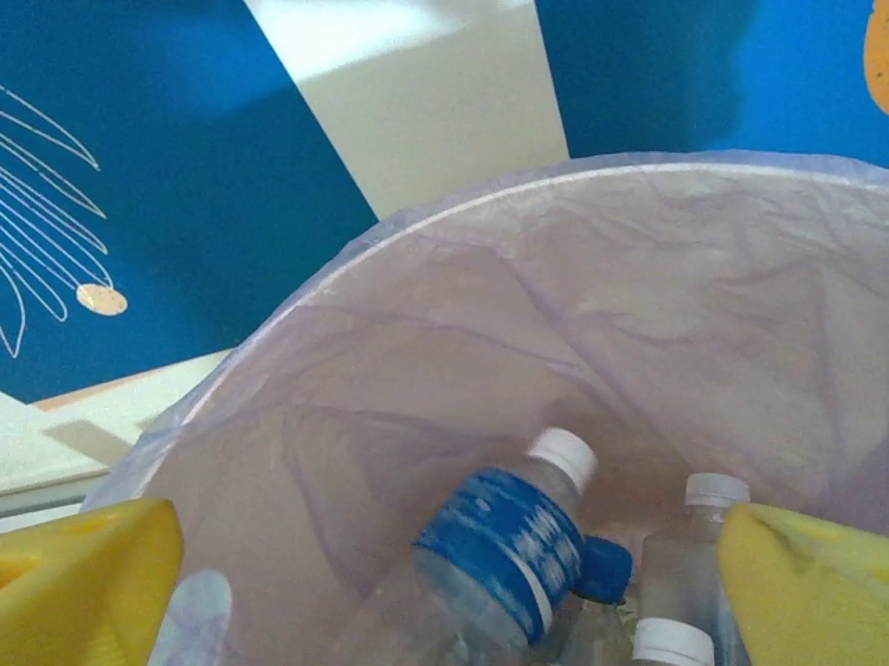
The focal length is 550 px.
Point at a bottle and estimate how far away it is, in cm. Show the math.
Position in the image: (486, 575)
Edges: (426, 528), (548, 625)
Apparent size = √((548 - 426)² + (625 - 528)²) = 156 px
True size ≈ 5.9 cm
Depth = focal length × true size / apparent size = 550 × 5.9 / 156 = 20.8 cm
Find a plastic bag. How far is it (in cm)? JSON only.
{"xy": [677, 308], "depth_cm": 20.0}
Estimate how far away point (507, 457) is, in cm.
27.9
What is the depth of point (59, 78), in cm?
27.1
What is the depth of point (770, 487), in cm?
25.3
